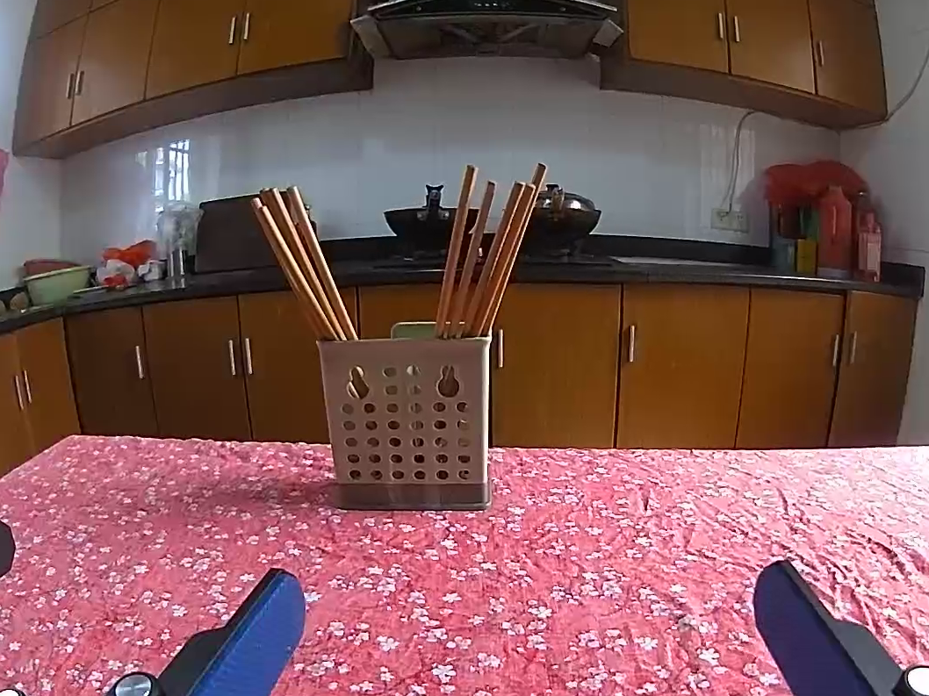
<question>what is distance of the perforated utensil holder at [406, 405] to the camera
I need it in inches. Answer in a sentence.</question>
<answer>The perforated utensil holder at [406, 405] sits 15.8 inches from the camera.</answer>
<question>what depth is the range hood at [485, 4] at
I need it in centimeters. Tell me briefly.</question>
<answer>The range hood at [485, 4] sits 131.3 centimeters from the camera.</answer>
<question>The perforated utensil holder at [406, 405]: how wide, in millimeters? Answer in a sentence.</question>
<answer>From the image, the width of the perforated utensil holder at [406, 405] is estimated at 125 millimeters.</answer>
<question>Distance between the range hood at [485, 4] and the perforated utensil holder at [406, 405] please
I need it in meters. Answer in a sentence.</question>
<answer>The distance of the range hood at [485, 4] from the perforated utensil holder at [406, 405] is about 1.549 meters.</answer>
